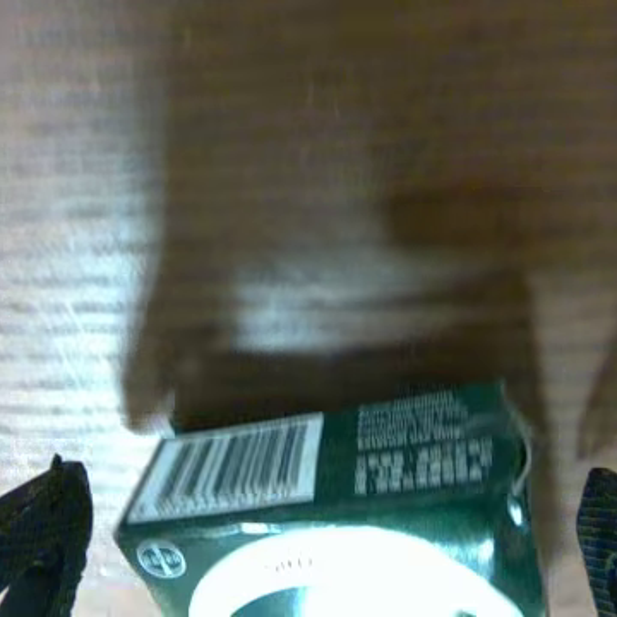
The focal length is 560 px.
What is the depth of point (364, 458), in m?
0.081
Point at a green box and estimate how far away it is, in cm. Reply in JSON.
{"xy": [340, 472], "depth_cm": 8.0}
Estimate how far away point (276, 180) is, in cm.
8.3
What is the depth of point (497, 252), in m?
0.086
